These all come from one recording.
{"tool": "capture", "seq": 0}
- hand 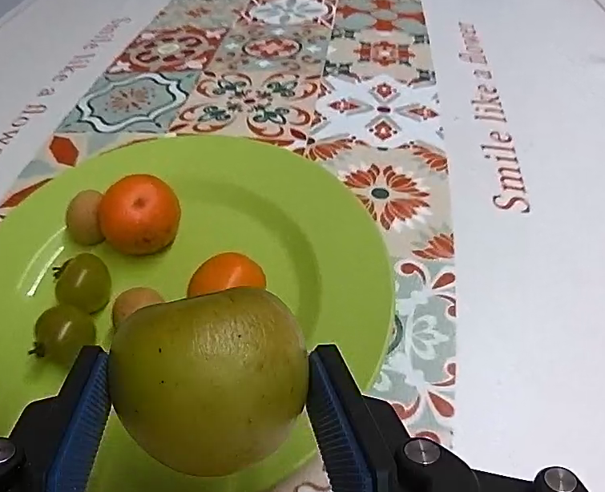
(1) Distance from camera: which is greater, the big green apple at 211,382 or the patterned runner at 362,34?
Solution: I'd go with the patterned runner.
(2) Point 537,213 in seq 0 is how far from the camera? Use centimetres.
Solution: It's 27.4 cm away.
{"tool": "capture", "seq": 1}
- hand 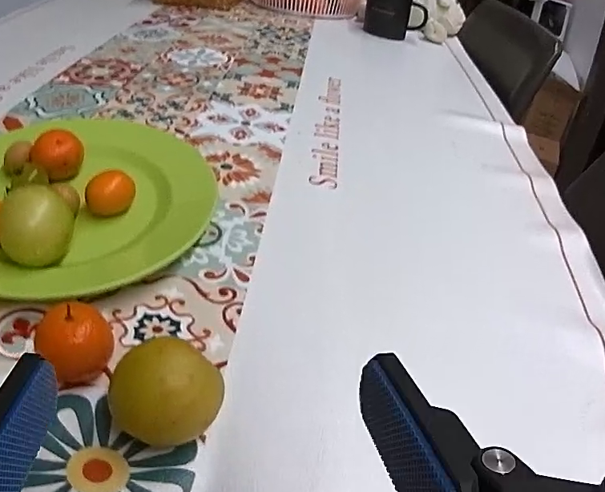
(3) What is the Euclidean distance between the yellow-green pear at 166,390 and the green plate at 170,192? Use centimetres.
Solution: They're about 18.9 cm apart.
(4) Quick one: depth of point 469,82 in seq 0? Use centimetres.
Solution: About 37.1 cm from the camera.
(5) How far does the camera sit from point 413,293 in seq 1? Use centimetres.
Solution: About 32.6 cm from the camera.
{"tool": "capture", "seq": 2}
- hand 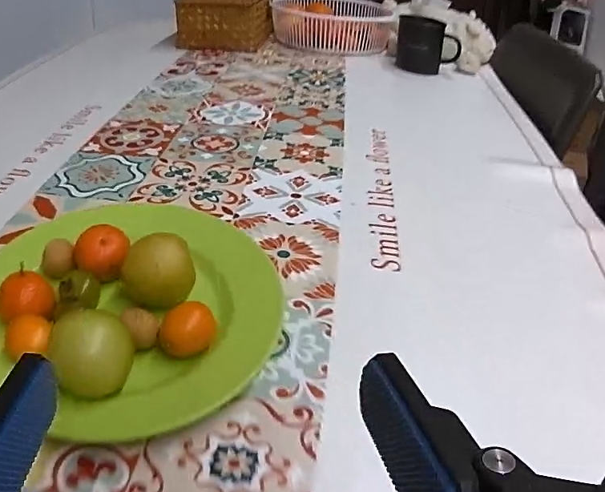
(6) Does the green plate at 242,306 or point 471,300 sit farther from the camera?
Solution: Point 471,300 is deeper.
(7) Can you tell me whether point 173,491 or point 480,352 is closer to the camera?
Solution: Pretty sure it's point 173,491.
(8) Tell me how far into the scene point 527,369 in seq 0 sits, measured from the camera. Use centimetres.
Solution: It's roughly 20.9 cm from the lens.
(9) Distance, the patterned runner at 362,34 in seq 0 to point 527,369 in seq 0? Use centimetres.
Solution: It's about 34.0 cm.
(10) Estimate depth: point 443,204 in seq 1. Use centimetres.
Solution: It's roughly 42.0 cm from the lens.
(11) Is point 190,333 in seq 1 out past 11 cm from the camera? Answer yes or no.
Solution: yes
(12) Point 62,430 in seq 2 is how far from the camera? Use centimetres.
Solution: 21.9 cm.
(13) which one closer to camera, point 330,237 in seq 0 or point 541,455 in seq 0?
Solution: Closer: point 541,455 in seq 0
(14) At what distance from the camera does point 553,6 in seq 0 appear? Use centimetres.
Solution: Somewhere near 50.6 cm.
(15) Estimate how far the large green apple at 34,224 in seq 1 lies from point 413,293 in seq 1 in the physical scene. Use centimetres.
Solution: Somewhere around 24.3 cm.
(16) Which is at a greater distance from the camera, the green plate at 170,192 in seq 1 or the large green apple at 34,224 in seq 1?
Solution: The green plate sits farther back.
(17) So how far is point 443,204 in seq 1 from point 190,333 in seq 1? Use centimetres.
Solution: I'd say 25.4 cm.
